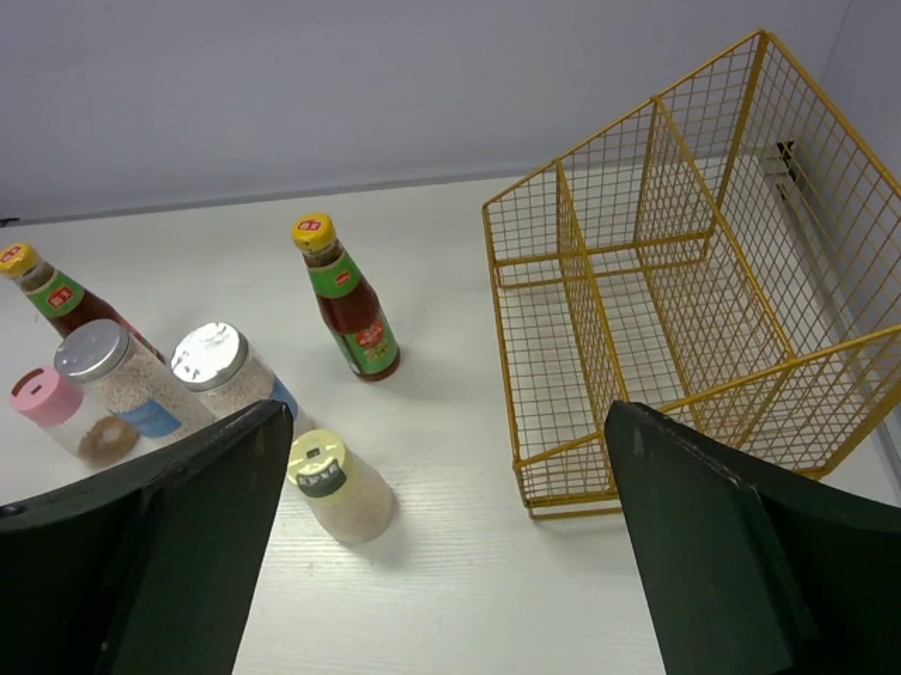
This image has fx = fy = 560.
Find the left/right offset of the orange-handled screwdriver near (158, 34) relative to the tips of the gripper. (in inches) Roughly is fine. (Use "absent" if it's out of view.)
absent
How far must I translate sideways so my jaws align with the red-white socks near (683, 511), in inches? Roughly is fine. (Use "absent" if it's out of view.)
absent
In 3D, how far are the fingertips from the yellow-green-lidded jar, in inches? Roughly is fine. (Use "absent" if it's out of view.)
10 inches
